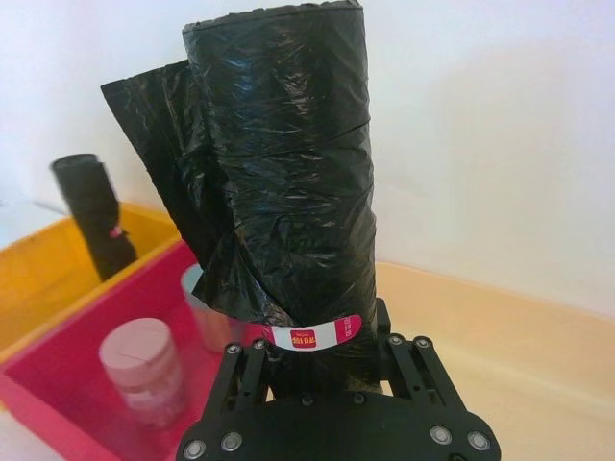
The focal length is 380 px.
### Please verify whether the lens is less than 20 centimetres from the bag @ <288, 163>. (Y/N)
Y

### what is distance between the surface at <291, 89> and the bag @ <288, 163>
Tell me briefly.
Estimated: 1.7 centimetres.

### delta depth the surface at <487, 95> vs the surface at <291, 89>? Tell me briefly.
By about 18.0 centimetres.

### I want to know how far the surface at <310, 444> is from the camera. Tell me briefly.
Depth: 9.8 centimetres.

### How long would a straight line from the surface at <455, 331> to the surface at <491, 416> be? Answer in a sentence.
It comes to 7.5 centimetres.

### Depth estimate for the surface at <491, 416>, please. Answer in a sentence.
I'd say 30.6 centimetres.

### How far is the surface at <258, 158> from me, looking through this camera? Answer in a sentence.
The surface at <258, 158> sits about 9.2 centimetres away.

